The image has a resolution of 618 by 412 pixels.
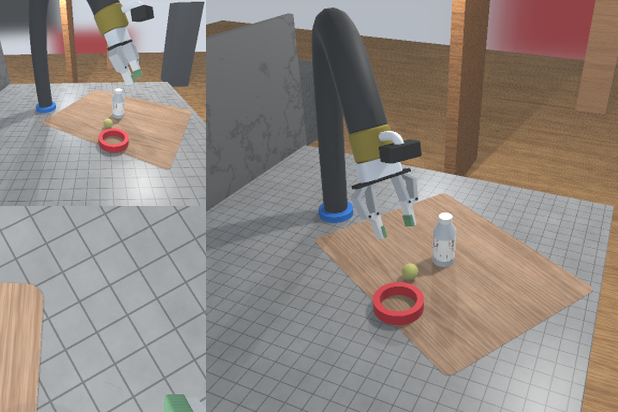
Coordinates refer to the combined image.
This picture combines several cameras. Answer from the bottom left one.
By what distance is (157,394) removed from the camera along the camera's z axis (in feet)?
1.263

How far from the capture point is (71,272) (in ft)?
1.315

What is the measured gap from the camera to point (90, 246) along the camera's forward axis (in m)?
0.407

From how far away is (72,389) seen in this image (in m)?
0.380

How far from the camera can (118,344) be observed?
39.1 centimetres

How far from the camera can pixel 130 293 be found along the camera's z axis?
0.401 m
